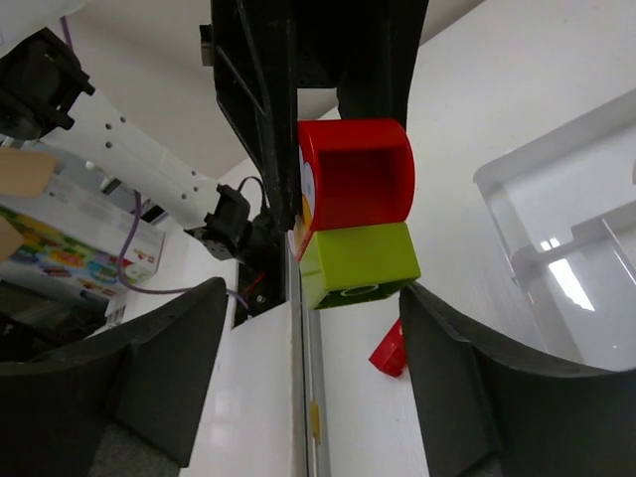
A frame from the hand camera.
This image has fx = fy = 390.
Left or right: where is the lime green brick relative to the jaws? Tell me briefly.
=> Looks like right.
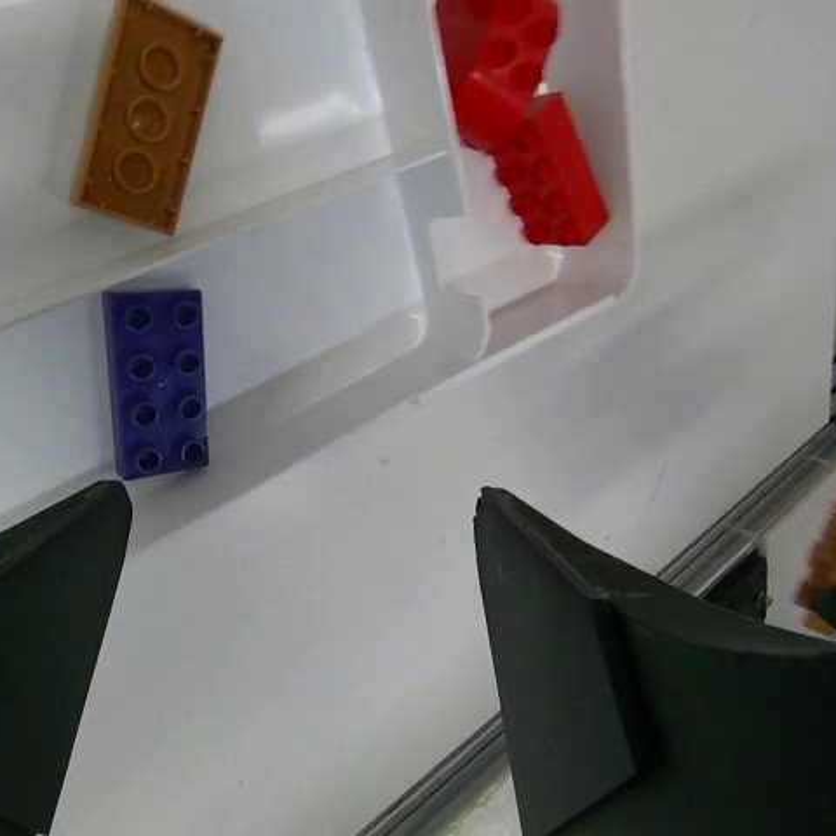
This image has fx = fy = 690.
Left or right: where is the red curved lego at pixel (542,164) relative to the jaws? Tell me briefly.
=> Looks like right.
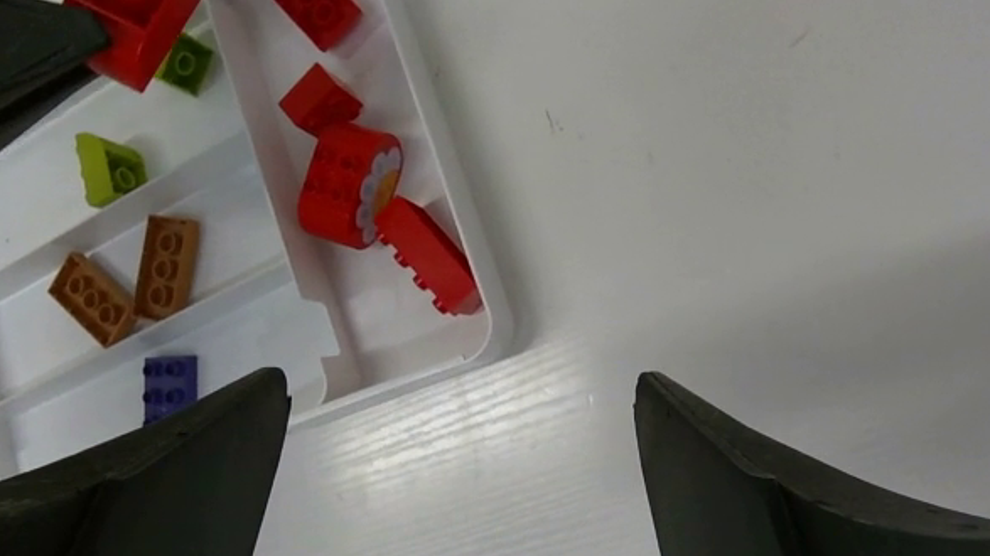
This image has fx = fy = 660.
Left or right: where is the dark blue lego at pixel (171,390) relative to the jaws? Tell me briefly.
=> Looks like left.
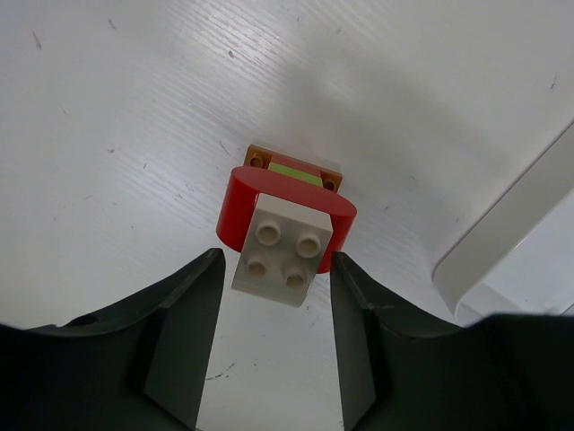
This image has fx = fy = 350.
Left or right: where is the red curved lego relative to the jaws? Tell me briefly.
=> Looks like left.
